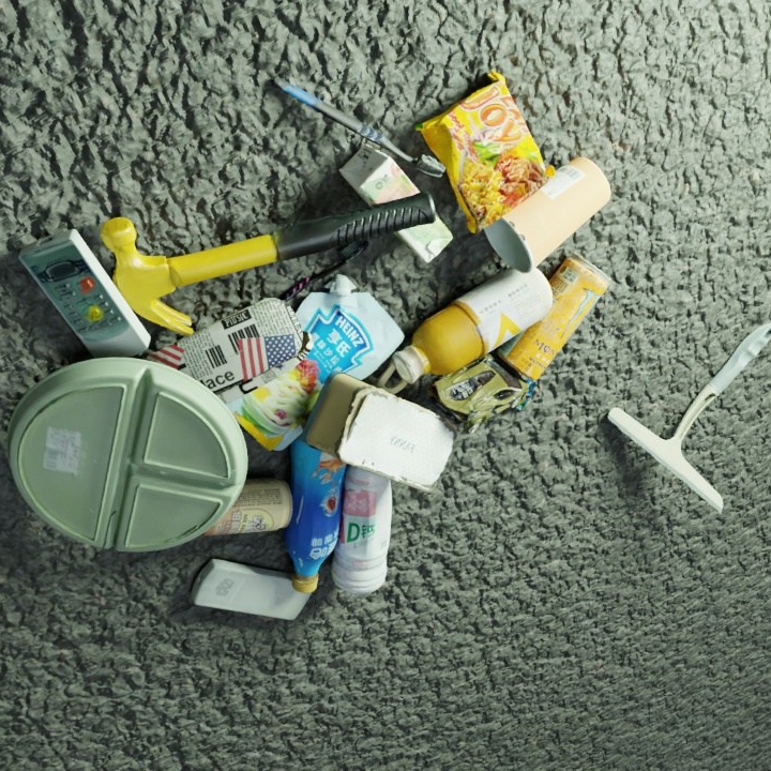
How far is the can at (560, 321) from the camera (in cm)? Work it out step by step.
Opposite edges: (593, 265), (513, 369)
True size ~ 15.1 cm
Size in the image = sqrt((593 - 513)**2 + (369 - 265)**2) = 131 px
Focal length ~ 980 px
Depth = focal length * true size / size in the image = 980 * 15.1 / 131 = 113.0 cm
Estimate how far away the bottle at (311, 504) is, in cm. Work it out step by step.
Opposite edges: (319, 449), (309, 593)
True size ~ 16.2 cm
Size in the image = sqrt((319 - 309)**2 + (593 - 449)**2) = 144 px
Depth = focal length * true size / size in the image = 980 * 16.2 / 144 = 110.2 cm
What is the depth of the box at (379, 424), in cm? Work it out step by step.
Opposite edges: (316, 404), (448, 461)
True size ~ 15.0 cm
Size in the image = sqrt((448 - 316)**2 + (461 - 404)**2) = 144 px
Depth = focal length * true size / size in the image = 980 * 15.0 / 144 = 102.1 cm
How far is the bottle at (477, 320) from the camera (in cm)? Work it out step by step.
Opposite edges: (381, 383), (547, 279)
True size ~ 21.2 cm
Size in the image = sqrt((547 - 381)**2 + (383 - 279)**2) = 196 px
Depth = focal length * true size / size in the image = 980 * 21.2 / 196 = 106.0 cm
